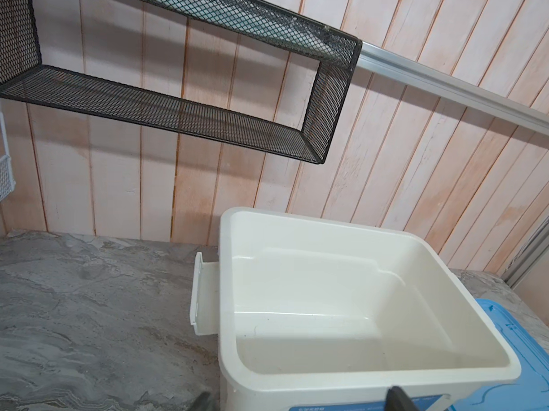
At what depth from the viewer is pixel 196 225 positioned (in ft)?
1.872

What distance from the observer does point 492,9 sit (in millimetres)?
478

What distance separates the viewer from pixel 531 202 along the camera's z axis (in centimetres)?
69.8

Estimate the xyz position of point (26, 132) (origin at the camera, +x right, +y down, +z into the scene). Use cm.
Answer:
(-33.9, -9.1, 45.7)

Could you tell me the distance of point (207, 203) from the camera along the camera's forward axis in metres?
0.555

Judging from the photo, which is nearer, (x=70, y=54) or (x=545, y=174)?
(x=70, y=54)

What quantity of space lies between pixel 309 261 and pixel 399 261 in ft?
0.508

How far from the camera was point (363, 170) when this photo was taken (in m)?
0.582

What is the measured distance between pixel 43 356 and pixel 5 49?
307 mm

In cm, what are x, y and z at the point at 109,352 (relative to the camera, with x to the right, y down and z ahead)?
(-20.6, 17.5, 38.5)

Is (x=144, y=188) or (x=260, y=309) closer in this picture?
(x=260, y=309)

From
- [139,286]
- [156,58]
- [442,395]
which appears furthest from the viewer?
[139,286]

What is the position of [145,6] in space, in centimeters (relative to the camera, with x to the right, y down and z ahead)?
(-15.8, -23.0, 41.3)

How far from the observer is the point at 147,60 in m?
0.440

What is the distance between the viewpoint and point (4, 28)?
31.8cm

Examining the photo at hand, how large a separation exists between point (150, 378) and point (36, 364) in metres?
0.125

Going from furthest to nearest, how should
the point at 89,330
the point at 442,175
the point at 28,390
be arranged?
the point at 442,175 > the point at 89,330 > the point at 28,390

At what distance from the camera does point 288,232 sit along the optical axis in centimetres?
42.7

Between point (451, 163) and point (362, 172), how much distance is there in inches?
7.92

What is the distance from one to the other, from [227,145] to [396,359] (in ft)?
1.400

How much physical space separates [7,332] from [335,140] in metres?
0.524

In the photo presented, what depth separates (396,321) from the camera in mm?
472
